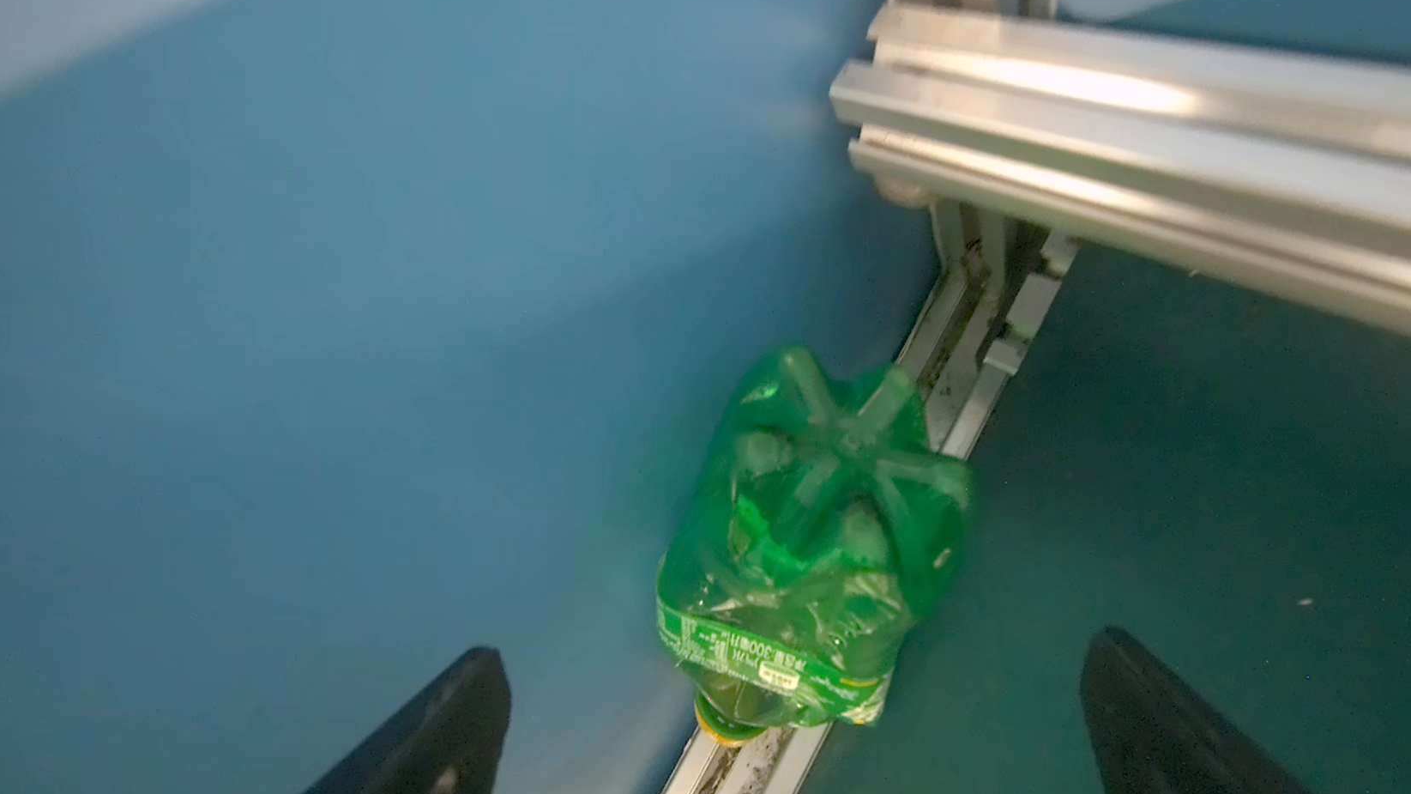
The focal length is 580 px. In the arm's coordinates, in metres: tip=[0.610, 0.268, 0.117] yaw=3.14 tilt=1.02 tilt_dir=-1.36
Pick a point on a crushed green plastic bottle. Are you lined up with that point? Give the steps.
Crushed green plastic bottle: at (780, 653)
Going straight down, the gripper lands at: (882, 670)
Error right in the image ≈ -0.020 m
Error up in the image ≈ 0.004 m
Image right, in the arm's axes = (cos(yaw), sin(yaw)) = (cos(3.14), sin(3.14)) = (-1.000, 0.002)
Image up, in the arm's axes = (-sin(yaw), cos(yaw)) = (-0.002, -1.000)
Move = error right · image right + error up · image up = -0.020 · (-1.000, 0.002) + 0.004 · (-0.002, -1.000) = (0.020, -0.004) m
New position = tip + move = (0.610, 0.268) + (0.020, -0.004) = (0.630, 0.264) m
Length of the move = √(0.020² + (-0.004)²) = 0.02040 m
Lined up (within 0.02 m)? 0.02040 ≥ 0.02, so no
